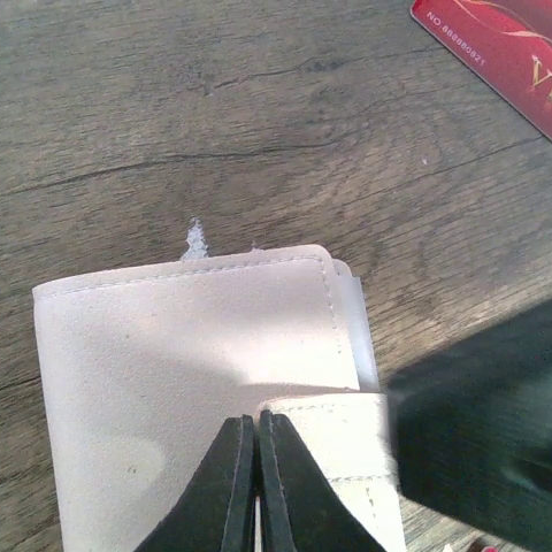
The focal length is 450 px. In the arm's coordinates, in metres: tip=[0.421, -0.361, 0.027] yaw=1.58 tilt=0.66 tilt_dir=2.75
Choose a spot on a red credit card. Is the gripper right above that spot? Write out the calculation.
Red credit card: at (527, 48)
Going straight down, the gripper lands at: (232, 428)
Offset right in the image ≈ 0.113 m
Offset up in the image ≈ 0.132 m
Image right, in the arm's axes = (cos(yaw), sin(yaw)) = (cos(1.58), sin(1.58)) = (-0.009, 1.000)
Image up, in the arm's axes = (-sin(yaw), cos(yaw)) = (-1.000, -0.009)
Move = offset right * image right + offset up * image up = 0.113 * (-0.009, 1.000) + 0.132 * (-1.000, -0.009) = (-0.133, 0.112) m
New position = tip + move = (0.421, -0.361) + (-0.133, 0.112) = (0.288, -0.249) m
Distance to move = sqrt((-0.133)^2 + 0.112^2) = 0.174 m
Lined up (within 0.02 m)? 0.174 >= 0.02, so no
